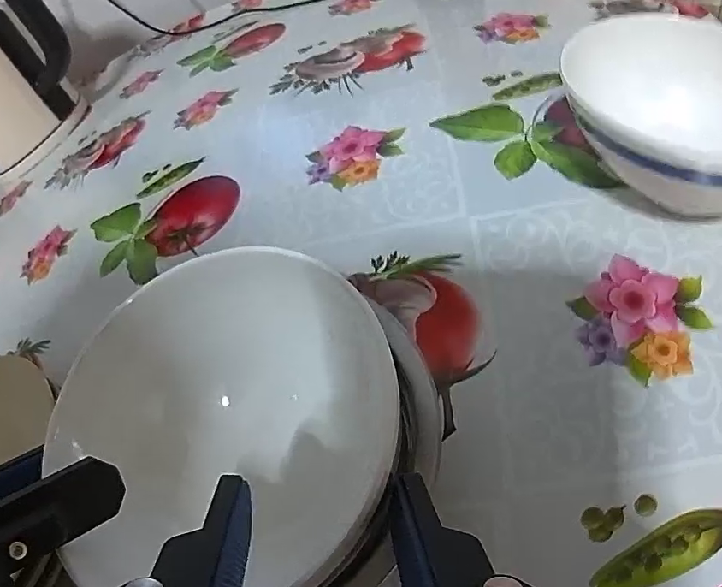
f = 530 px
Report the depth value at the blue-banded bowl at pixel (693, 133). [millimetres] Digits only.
211
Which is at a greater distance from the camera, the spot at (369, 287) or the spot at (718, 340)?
spot at (369, 287)
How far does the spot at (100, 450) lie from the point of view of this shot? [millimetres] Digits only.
153
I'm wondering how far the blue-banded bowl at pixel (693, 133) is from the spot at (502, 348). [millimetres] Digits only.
150
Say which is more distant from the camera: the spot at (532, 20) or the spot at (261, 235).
spot at (532, 20)
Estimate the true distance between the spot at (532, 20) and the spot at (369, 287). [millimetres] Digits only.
261
